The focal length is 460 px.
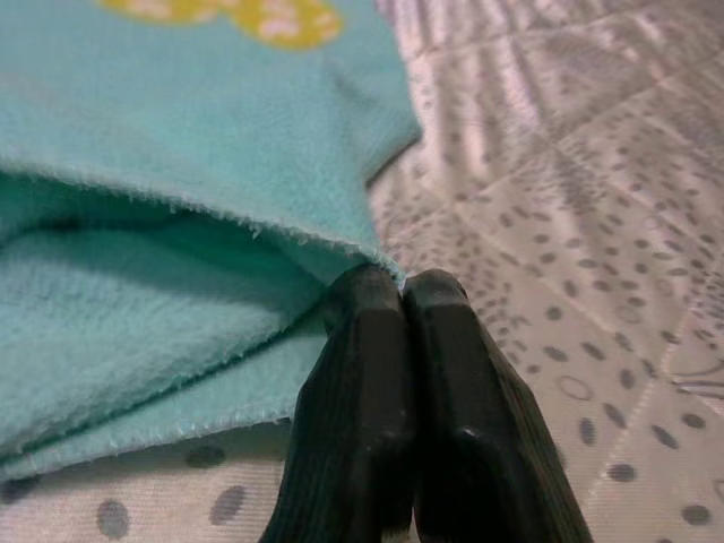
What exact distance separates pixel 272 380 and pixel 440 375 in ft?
0.15

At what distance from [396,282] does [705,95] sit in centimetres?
40.2

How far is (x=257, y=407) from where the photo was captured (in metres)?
0.10

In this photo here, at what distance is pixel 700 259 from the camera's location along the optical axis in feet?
0.69

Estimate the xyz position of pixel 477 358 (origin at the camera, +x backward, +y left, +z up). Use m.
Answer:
(-0.067, -0.017, -0.013)

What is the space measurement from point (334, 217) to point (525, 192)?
0.12 metres

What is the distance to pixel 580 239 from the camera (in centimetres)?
19.5

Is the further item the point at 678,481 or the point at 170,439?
the point at 678,481

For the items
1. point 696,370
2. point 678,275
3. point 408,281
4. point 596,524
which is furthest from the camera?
point 678,275

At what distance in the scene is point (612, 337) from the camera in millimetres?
162

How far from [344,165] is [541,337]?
0.283ft

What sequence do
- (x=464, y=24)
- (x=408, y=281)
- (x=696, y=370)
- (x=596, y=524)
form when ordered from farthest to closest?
1. (x=464, y=24)
2. (x=696, y=370)
3. (x=596, y=524)
4. (x=408, y=281)

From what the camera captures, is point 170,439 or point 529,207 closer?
point 170,439

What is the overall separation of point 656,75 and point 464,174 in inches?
10.82

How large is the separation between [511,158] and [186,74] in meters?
0.15

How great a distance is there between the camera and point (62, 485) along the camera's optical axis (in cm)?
8.8

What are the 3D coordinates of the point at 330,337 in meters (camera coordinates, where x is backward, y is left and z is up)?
(-0.075, 0.005, -0.012)

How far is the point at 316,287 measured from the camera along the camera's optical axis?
0.11m

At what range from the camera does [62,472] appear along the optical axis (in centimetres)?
9.5

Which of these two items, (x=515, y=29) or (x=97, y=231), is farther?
(x=515, y=29)

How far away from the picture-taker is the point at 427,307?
7.9 cm

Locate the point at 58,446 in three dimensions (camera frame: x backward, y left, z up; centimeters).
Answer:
(-9.2, 6.1, -3.6)

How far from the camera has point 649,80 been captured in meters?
0.35
